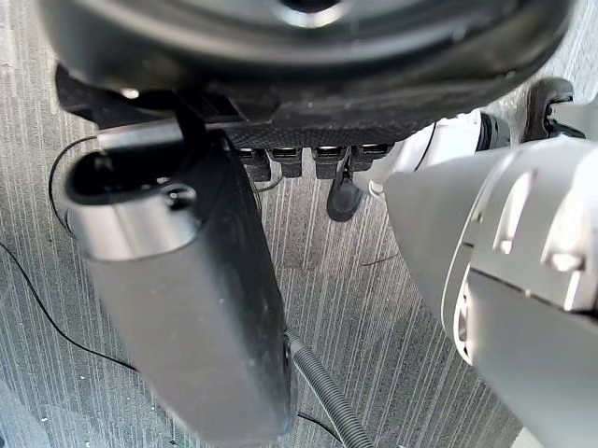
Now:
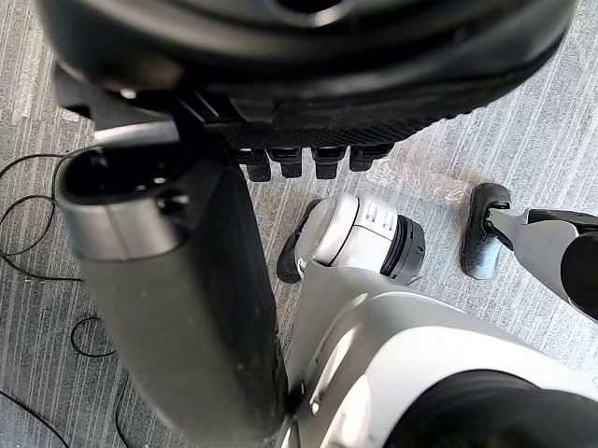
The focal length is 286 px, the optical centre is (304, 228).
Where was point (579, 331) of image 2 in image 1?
out of view
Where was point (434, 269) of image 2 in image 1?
hidden
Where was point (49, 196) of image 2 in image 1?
hidden
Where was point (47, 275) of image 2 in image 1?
hidden
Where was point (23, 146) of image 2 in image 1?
[67, 134]
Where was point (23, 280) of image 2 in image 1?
hidden
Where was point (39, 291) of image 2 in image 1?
hidden
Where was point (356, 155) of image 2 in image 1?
on the gripper
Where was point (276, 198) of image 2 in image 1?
hidden
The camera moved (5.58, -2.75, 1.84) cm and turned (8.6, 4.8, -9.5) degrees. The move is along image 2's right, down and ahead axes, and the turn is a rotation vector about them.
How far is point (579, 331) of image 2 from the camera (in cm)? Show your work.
Match in image 1: out of view, so can't triangulate
Depth ≈ 63.1 cm
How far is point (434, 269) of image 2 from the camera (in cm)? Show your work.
Match in image 1: hidden, so can't triangulate
Depth ≈ 62.3 cm
